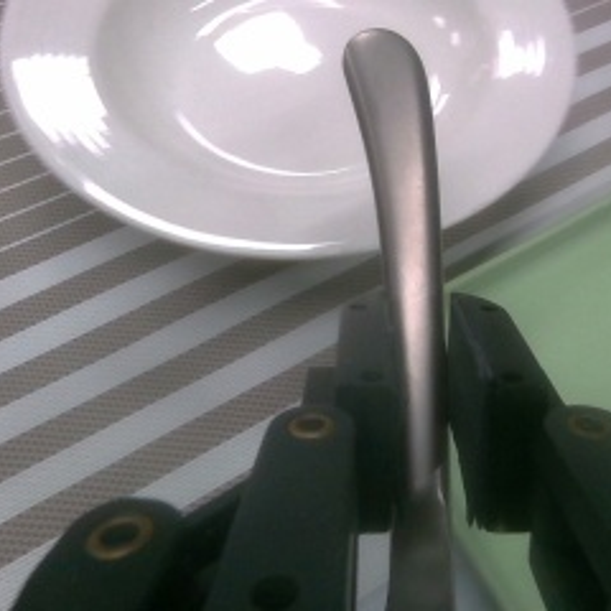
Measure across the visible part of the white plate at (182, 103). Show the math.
Physical size ≈ 18.0 cm
Edges: (21, 129), (558, 129)
Size in the image = 558 − 21 = 537 px
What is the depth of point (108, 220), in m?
0.204
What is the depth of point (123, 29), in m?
0.217
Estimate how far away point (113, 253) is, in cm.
19.8
